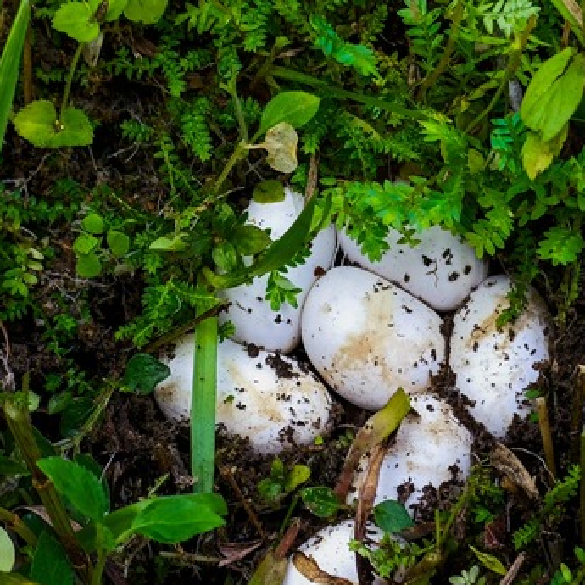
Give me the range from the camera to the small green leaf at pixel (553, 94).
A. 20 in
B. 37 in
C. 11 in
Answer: C
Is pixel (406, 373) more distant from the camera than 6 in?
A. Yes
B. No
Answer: A
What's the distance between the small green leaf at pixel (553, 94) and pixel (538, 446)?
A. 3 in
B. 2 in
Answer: A
